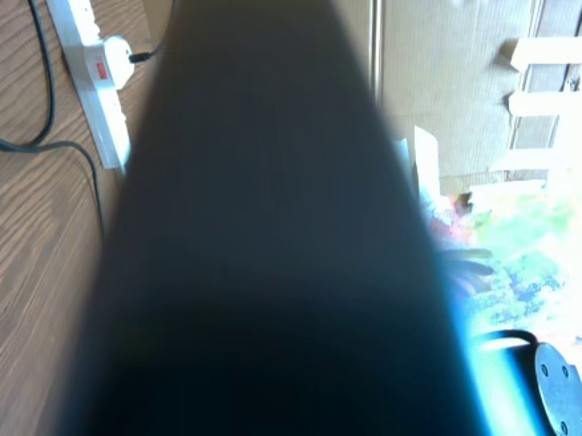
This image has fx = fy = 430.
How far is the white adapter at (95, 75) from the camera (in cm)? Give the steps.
True size ≈ 6.4 cm
Opposite edges: (75, 82), (131, 63)
Size in the image = √((131 - 75)² + (82 - 63)²) = 59 px
Distance = focal length × true size / size in the image = 430 × 6.4 / 59 = 46.6 cm
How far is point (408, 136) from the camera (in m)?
0.979
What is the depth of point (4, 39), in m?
0.348
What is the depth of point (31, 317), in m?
0.346
